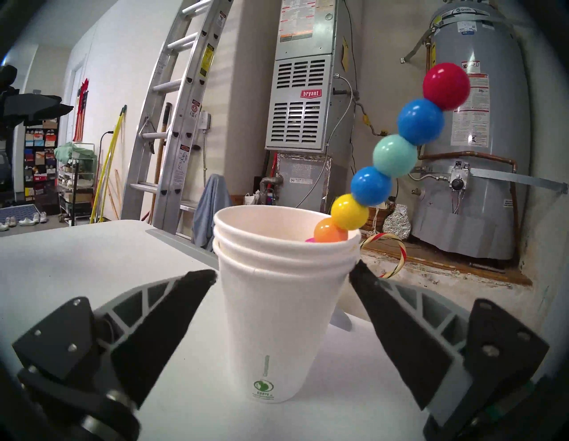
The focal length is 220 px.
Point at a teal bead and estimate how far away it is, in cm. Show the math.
Position in the image: (394, 152)
Edge pixels: (377, 144), (411, 169)
Size in pixels = sqrt((411 - 377)**2 + (169 - 144)**2) = 42 px
Physical size ~ 1.6 cm
Depth = focal length * physical size / size in pixels = 220 * 1.6 / 42 = 8.4 cm
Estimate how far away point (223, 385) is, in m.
0.143
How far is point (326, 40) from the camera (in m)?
1.010
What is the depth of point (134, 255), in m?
0.320
